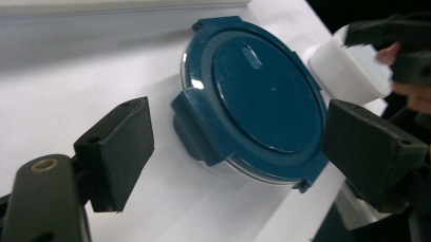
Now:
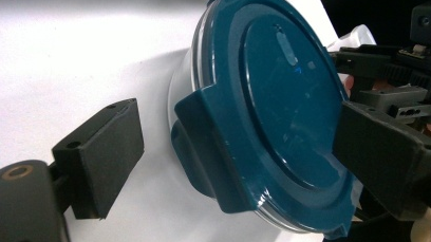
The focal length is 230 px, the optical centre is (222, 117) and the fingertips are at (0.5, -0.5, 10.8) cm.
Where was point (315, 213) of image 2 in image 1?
[284, 169]
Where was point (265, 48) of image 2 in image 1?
[232, 60]
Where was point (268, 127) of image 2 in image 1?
[236, 111]
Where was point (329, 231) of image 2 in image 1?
[296, 181]
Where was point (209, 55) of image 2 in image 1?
[188, 70]
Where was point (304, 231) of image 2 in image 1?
[277, 183]
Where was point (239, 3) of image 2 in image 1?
[209, 34]
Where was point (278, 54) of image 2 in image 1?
[243, 63]
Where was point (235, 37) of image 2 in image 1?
[207, 57]
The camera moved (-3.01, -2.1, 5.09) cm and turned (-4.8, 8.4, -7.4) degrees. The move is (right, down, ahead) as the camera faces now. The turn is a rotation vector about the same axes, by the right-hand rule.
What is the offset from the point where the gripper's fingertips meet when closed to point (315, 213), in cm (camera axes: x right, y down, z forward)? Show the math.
In image 1: (284, 169)
Lens distortion: small
Corrected for the turn = (284, 169) rotated by (4.8, -8.4, 7.4) degrees = (243, 153)
Shift in x = 243 - 315 = -72 px
Pixels from centre = 243 - 222 = 21 px
Depth = (focal length × move right - pixels from centre × move ahead) / shift = (230 × (-3.01) - 21 × 5.09) / (-72) = (-692.3 - 106.89) / (-72) = -799.19 / (-72) = 11.1 cm
Right of the camera = (x - centre x) × depth / focal length = (315 - 222) × 11.1 / 230 = 4.5 cm
Down from the camera = (y - centre y) × depth / focal length = (213 - 117) × 11.1 / 230 = 4.6 cm
Offset = (right, down, depth) - fingertips = (4.5, 4.6, 11.1) - (0.5, -0.5, 10.8) = (4.0, 5.1, 0.3) cm
Between the fingers? no
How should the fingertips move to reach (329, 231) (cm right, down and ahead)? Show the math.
In image 1: (296, 181)
Lens distortion: small
Corrected for the turn = (296, 181) rotated by (4.8, -8.4, 7.4) degrees = (252, 165)
Shift in x = 252 - 329 = -77 px
Pixels from centre = 252 - 222 = 30 px
Depth = (focal length × move right - pixels from centre × move ahead) / shift = (230 × (-3.01) - 30 × 5.09) / (-77) = (-692.3 - 152.7) / (-77) = -845 / (-77) = 11.0 cm
Right of the camera = (x - centre x) × depth / focal length = (329 - 222) × 11.0 / 230 = 5.1 cm
Down from the camera = (y - centre y) × depth / focal length = (231 - 117) × 11.0 / 230 = 5.5 cm
Offset = (right, down, depth) - fingertips = (5.1, 5.5, 11.0) - (0.5, -0.5, 10.8) = (4.6, 6.0, 0.2) cm
Between the fingers? no
